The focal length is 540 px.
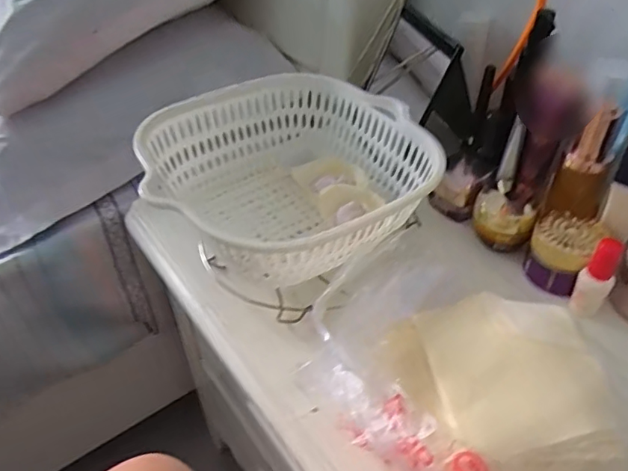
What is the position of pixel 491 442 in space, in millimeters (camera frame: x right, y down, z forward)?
(96, 112, 290)

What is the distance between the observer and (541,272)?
0.434 m

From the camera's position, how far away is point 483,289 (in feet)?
1.178

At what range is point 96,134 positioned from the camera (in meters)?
0.604

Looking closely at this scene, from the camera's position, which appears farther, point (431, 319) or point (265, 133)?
point (265, 133)

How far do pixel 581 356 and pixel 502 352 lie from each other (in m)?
0.046

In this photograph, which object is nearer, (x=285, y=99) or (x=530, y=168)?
(x=530, y=168)

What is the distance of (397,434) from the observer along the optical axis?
0.990 ft

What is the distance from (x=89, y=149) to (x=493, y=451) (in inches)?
19.88

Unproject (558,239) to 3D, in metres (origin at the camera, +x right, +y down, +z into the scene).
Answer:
(0.192, 0.003, 0.420)

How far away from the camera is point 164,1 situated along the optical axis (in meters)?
0.595

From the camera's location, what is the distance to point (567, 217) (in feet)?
1.423

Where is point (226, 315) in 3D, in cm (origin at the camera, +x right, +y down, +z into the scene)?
(-6.8, 6.3, 42.0)

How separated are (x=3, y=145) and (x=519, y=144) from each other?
1.659 ft

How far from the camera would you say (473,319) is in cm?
34.1

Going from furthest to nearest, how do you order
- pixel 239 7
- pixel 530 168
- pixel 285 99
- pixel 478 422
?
pixel 239 7 > pixel 285 99 > pixel 530 168 > pixel 478 422

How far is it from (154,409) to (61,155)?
41.0 centimetres

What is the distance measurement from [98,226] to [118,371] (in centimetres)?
23.3

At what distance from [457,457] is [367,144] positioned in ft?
0.951

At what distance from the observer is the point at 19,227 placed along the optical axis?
0.540 metres

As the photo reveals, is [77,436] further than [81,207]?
Yes

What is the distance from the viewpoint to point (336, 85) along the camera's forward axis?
1.654ft

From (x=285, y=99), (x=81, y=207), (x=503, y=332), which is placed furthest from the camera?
(x=81, y=207)
